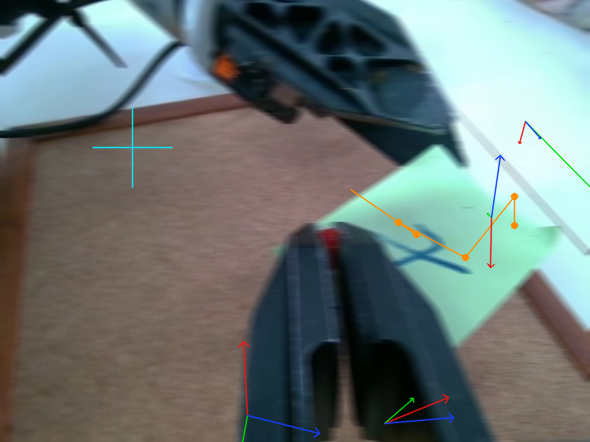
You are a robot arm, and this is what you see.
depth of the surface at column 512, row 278 10.2 cm
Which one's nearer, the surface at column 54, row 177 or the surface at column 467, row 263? the surface at column 467, row 263
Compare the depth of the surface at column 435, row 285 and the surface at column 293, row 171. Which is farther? the surface at column 293, row 171
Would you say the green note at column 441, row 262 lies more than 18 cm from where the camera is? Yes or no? no
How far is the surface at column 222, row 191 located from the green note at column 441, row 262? 16.0 cm
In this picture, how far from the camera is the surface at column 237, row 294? 19.4 cm
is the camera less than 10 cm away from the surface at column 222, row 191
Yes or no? no
